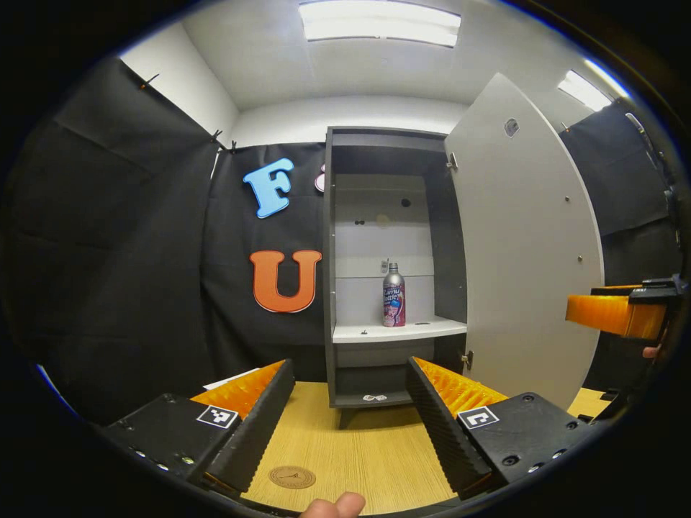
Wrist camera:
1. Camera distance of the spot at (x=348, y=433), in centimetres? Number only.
43.6
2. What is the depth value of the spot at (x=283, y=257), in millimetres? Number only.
946
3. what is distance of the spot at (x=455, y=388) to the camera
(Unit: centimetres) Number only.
9.7
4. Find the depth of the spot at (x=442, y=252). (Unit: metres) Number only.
0.669
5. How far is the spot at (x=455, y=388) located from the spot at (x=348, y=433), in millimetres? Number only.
556
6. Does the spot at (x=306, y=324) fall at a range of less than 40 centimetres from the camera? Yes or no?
no
